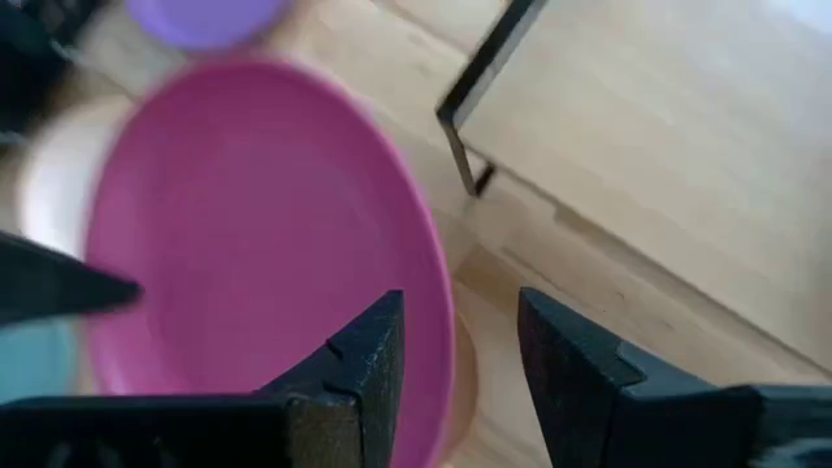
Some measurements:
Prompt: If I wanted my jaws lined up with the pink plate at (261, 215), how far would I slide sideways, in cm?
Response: My estimate is 8.4 cm left.

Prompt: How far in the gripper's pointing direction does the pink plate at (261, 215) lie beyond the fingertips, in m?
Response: Close to 0.085 m.

